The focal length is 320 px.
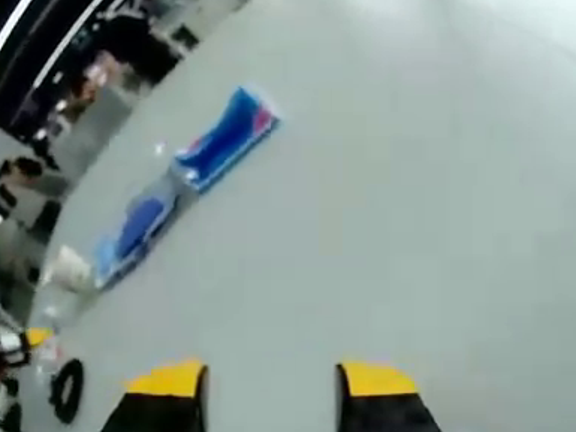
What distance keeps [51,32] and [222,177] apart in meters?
5.417

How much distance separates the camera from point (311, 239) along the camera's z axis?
0.226 meters

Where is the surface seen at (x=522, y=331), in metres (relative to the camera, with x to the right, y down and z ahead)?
(0.115, 0.054, 0.115)

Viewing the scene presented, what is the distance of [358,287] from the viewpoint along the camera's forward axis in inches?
7.28

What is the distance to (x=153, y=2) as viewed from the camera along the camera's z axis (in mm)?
3713

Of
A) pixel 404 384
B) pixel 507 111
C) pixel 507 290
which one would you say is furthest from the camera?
pixel 507 111

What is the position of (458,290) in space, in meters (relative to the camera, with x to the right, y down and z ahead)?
(0.091, 0.039, 0.147)

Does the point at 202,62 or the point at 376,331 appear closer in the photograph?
the point at 376,331

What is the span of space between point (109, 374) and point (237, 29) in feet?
2.657

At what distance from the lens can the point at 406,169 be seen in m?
0.207

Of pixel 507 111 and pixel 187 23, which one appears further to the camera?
pixel 187 23

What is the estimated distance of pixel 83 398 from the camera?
0.302 meters

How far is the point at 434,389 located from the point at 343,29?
0.418 m

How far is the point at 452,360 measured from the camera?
0.130 meters

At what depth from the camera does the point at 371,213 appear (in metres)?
0.207

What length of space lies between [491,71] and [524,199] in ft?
0.403

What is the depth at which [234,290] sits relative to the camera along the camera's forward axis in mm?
245

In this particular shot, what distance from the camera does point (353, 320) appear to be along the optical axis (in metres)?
0.175

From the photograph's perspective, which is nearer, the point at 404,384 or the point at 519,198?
the point at 404,384

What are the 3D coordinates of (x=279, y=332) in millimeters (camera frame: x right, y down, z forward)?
(-5, 77, 200)

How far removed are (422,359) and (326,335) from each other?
0.061 meters

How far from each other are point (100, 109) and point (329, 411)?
1312 mm

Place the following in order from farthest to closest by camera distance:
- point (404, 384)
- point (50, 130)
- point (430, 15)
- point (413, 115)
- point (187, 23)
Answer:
1. point (50, 130)
2. point (187, 23)
3. point (430, 15)
4. point (413, 115)
5. point (404, 384)
